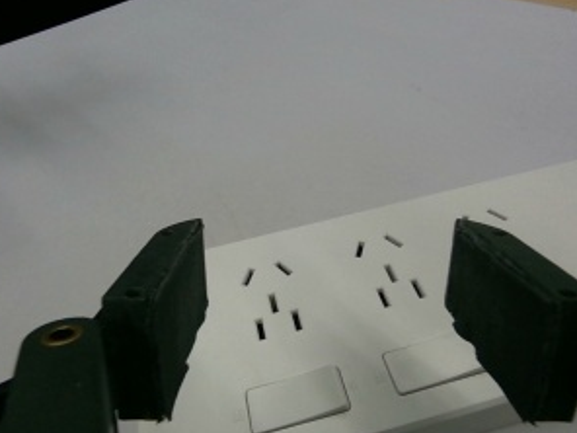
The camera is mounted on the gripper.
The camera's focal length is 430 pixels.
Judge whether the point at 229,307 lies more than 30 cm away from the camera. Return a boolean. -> false
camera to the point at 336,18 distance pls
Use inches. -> Estimated at 15.3 in.
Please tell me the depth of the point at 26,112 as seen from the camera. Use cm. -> It's about 32.5 cm away.
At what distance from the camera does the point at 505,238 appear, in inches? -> It's roughly 3.4 in from the lens.
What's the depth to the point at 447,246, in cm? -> Estimated at 15.8 cm.
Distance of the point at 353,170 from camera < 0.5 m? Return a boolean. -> true
